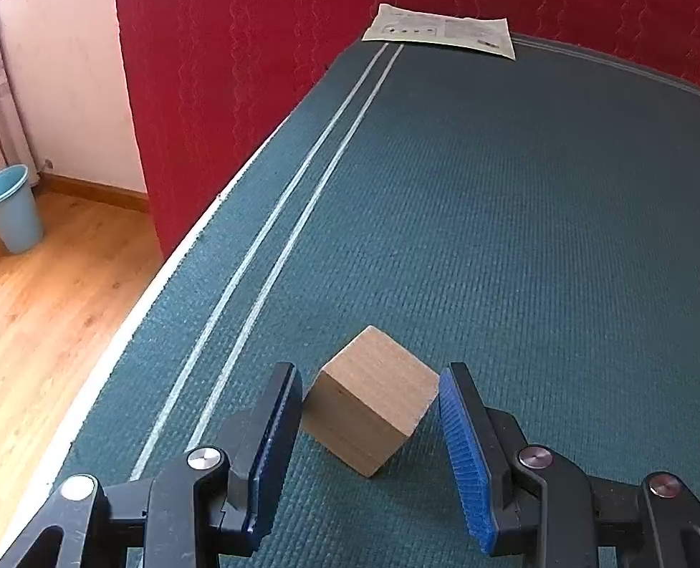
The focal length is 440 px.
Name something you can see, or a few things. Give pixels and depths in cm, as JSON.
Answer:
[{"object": "table", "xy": [588, 220], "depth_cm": 20.2}, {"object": "printed paper sheet", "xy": [440, 28], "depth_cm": 38.0}, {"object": "blue bin", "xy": [10, 207], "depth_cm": 110.4}, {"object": "light wooden cube", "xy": [368, 400], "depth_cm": 11.5}]

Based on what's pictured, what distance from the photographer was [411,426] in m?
0.113

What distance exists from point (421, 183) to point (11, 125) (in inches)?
67.75

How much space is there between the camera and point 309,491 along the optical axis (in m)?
0.123

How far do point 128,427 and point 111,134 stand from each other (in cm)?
135.0

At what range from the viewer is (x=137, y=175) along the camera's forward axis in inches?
50.52

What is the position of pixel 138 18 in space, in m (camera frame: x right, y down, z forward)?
(-0.340, -0.408, 0.544)

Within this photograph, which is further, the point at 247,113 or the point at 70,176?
the point at 70,176

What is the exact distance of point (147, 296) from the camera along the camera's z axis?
0.173 metres

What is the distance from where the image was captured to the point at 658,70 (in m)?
0.376

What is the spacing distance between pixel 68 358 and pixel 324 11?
3.359ft

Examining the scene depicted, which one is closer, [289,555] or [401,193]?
[289,555]

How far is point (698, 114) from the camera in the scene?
30.7cm

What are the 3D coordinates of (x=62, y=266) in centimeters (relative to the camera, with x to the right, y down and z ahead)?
(-92.4, -4.4, 120.4)

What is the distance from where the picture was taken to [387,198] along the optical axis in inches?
8.35

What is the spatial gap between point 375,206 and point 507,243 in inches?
2.54

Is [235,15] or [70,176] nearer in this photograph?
[235,15]

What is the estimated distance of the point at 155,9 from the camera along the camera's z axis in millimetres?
528
